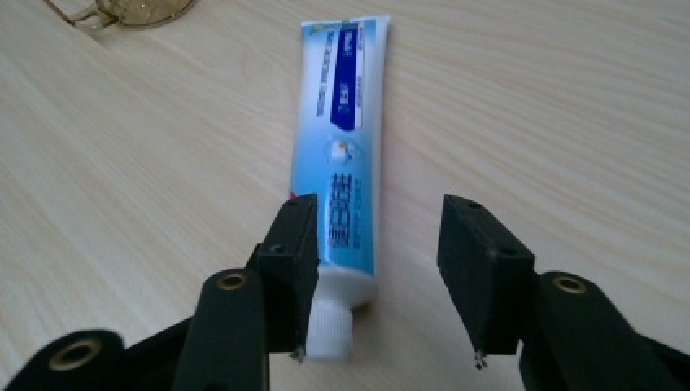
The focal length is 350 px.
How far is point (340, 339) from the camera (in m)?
0.134
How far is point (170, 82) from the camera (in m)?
0.222
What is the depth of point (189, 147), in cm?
19.5
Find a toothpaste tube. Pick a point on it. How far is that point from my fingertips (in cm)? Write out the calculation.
Where the fingertips would meet: pixel (372, 222), depth ≈ 11.2 cm
Toothpaste tube: pixel (336, 153), depth ≈ 16.2 cm
Ahead = object depth − fingertip depth = 16.2 − 11.2 = 5.0 cm
Right of the fingertips ≈ -1.2 cm
Down from the fingertips ≈ -2.8 cm
Distance = √(ahead² + right² + down²) = √(5.0² + (-1.2)² + (-2.8)²) = 5.9 cm
